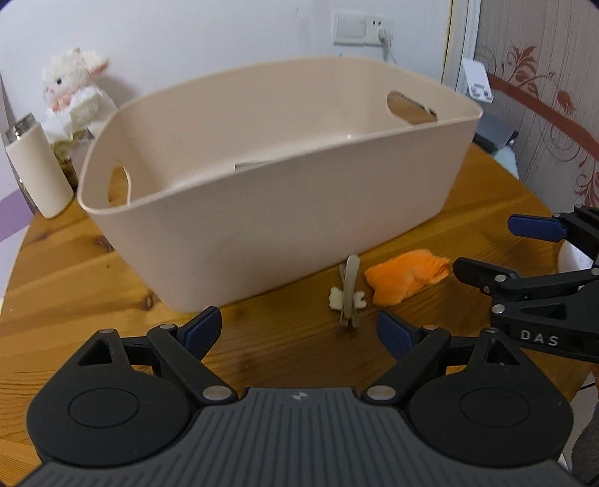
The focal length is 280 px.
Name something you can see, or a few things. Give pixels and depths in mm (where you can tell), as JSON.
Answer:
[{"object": "cream thermos", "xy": [37, 172]}, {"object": "white plush lamb", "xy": [75, 97]}, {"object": "white bow", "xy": [348, 296], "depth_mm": 193}, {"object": "beige plastic bin", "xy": [262, 209], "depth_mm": 133}, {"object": "round wooden table", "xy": [75, 285], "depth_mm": 213}]

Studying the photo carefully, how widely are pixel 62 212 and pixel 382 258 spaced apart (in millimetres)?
422

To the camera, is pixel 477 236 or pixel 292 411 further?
pixel 477 236

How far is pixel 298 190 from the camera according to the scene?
0.134 metres

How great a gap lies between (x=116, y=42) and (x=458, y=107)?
23.66 inches

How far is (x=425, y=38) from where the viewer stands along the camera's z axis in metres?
0.578

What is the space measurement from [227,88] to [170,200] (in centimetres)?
20.9

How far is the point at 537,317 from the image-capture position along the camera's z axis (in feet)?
0.294

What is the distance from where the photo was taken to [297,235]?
0.161 metres

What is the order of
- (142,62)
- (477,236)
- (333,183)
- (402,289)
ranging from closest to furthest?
(333,183) < (402,289) < (477,236) < (142,62)

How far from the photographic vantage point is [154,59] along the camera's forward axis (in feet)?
1.380

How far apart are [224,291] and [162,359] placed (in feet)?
0.336

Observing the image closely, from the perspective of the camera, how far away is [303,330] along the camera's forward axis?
0.188 meters

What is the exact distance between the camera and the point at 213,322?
5.00 inches

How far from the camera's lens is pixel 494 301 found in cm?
12.7

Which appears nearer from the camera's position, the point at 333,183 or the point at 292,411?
the point at 292,411

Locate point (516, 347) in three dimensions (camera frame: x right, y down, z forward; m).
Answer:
(0.073, 0.035, 0.070)

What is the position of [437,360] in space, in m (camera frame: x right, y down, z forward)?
(0.043, 0.037, 0.077)
